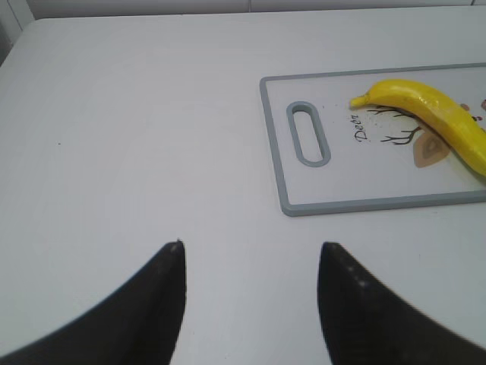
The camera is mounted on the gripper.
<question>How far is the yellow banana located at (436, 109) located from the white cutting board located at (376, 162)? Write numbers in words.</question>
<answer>Ninety-six millimetres.</answer>
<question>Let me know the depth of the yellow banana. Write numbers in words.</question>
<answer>Four hundred thirty-eight millimetres.</answer>
